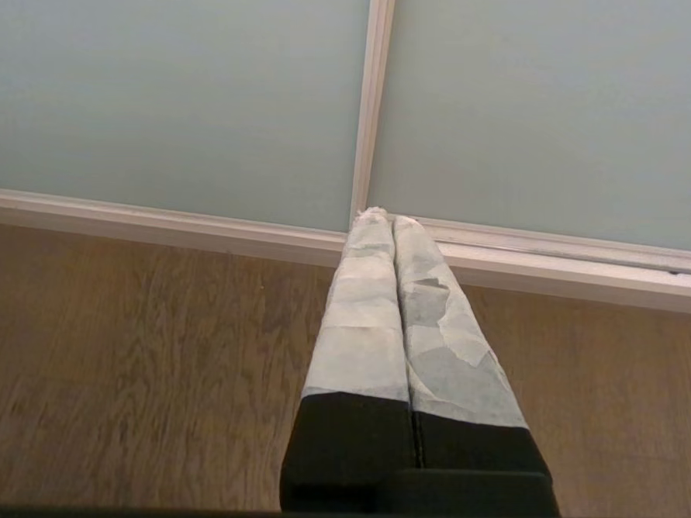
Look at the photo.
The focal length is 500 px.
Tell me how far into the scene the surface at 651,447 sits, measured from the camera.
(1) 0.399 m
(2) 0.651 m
2
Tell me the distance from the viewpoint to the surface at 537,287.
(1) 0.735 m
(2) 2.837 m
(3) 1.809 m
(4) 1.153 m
1
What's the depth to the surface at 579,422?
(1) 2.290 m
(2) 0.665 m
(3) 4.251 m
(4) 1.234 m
2
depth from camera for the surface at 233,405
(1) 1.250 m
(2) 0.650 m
2
